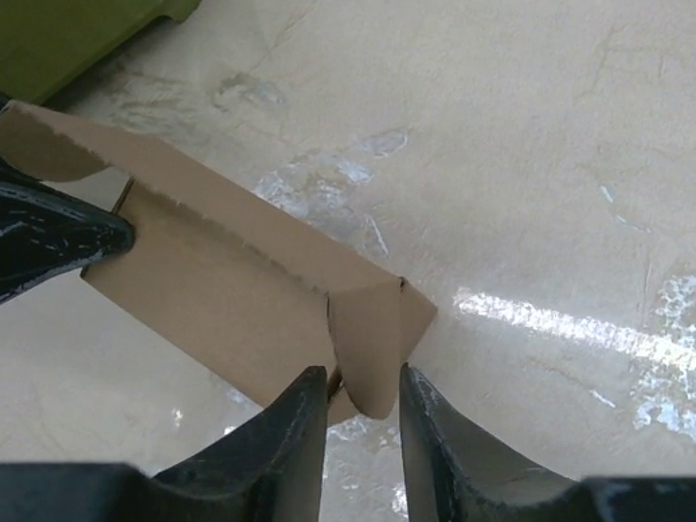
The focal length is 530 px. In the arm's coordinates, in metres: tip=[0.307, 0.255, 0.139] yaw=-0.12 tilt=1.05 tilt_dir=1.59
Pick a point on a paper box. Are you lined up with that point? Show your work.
Paper box: pixel (249, 288)
Where the gripper would land if lowered straight down: (419, 387)
Gap right in the picture ≈ -0.043 m
Gap up in the picture ≈ 0.030 m
Picture right, in the arm's axes = (cos(yaw), sin(yaw)) = (cos(-0.12), sin(-0.12)) = (0.993, -0.120)
Picture up, in the arm's axes = (-sin(yaw), cos(yaw)) = (0.120, 0.993)
Move = gap right × picture right + gap up × picture up = -0.043 × (0.993, -0.120) + 0.030 × (0.120, 0.993) = (-0.039, 0.035) m
Goal = tip + move = (0.307, 0.255) + (-0.039, 0.035) = (0.268, 0.290) m
Length of the move = √((-0.039)² + 0.035²) = 0.052 m
Lined up (within 0.02 m)? 0.052 ≥ 0.02, so no
